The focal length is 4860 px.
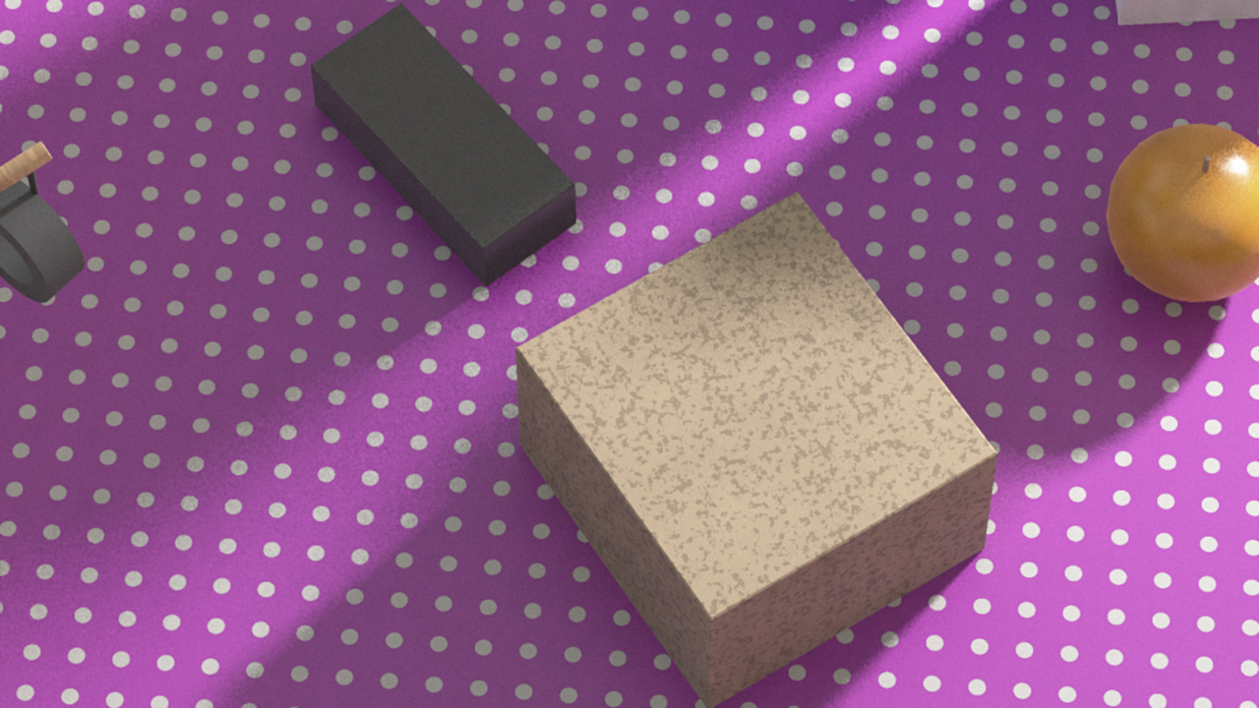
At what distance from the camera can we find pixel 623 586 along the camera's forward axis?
199.1 centimetres

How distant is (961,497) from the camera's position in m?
1.94

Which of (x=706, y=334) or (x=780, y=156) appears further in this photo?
(x=780, y=156)

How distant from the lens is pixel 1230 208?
2.01m

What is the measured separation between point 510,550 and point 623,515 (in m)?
0.09

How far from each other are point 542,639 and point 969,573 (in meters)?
0.18

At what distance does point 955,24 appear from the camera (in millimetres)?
2127

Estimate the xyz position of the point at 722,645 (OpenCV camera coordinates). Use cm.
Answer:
(3.7, 11.5, 192.2)

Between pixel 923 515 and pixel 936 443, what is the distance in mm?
30

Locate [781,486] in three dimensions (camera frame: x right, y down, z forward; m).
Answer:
(0.060, 0.052, 1.922)

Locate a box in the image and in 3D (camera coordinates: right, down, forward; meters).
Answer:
(753,448), at (0.049, 0.038, 1.930)

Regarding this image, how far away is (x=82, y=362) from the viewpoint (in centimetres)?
204.6

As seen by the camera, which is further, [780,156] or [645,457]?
[780,156]

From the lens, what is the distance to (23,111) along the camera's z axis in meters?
2.11

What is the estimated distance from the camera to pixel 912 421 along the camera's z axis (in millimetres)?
1936

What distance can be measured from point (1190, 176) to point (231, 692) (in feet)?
1.47

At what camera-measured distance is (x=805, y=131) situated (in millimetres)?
2101
